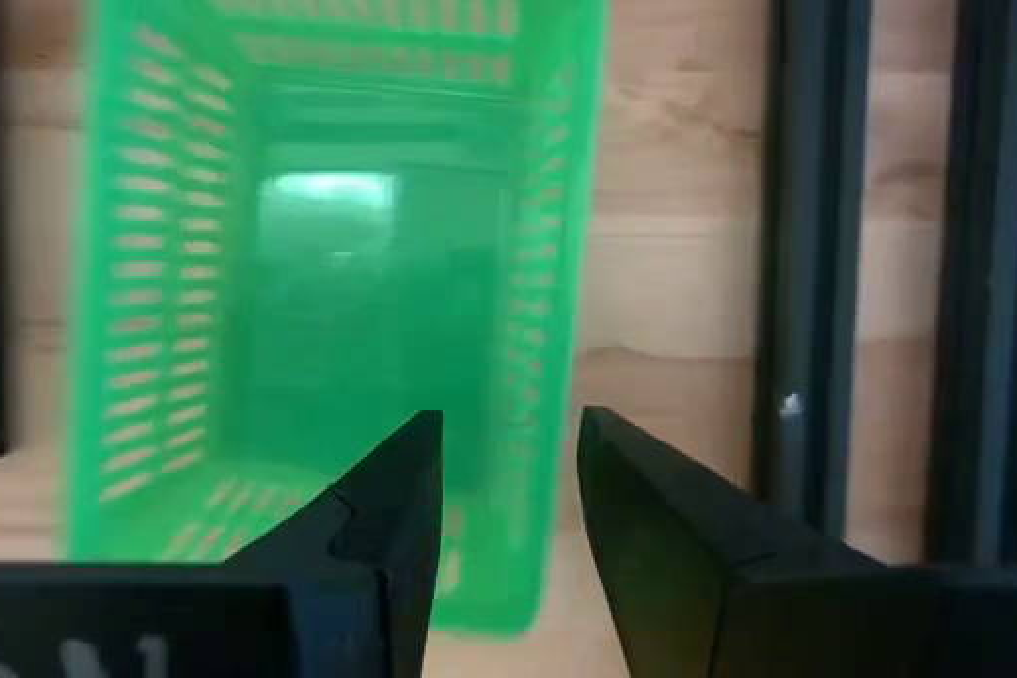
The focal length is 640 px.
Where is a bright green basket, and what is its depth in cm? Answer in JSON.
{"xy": [341, 115], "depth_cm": 19.5}
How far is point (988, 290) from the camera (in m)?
0.176
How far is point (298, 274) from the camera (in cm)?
19.9
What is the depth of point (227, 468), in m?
0.203
